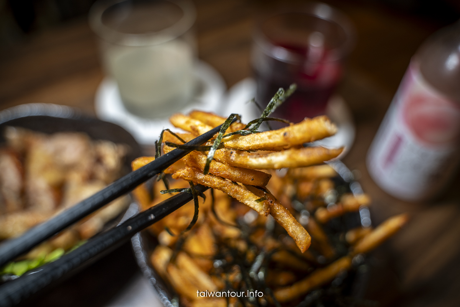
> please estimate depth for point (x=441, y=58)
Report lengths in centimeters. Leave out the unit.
30
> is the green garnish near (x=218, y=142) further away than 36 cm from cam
no
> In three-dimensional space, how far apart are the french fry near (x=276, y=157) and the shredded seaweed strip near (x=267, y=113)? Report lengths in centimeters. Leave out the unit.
4
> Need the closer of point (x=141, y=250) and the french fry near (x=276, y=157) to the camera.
french fry near (x=276, y=157)
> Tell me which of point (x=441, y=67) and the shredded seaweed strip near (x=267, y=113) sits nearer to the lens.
shredded seaweed strip near (x=267, y=113)
